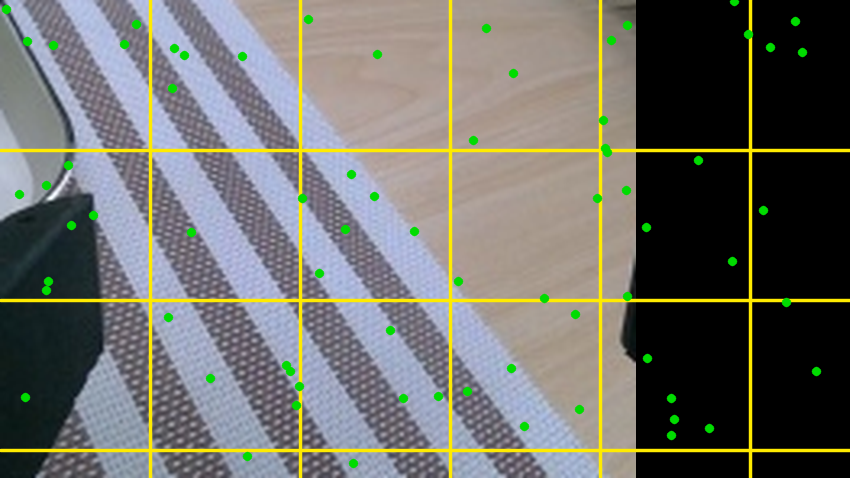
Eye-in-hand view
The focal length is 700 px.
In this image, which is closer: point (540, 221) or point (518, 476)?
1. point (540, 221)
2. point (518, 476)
2. point (518, 476)
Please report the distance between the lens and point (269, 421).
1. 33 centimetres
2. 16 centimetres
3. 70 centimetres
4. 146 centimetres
2. 16 centimetres
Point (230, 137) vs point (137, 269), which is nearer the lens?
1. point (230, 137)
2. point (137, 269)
2. point (137, 269)
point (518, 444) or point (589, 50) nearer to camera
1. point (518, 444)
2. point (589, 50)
1. point (518, 444)
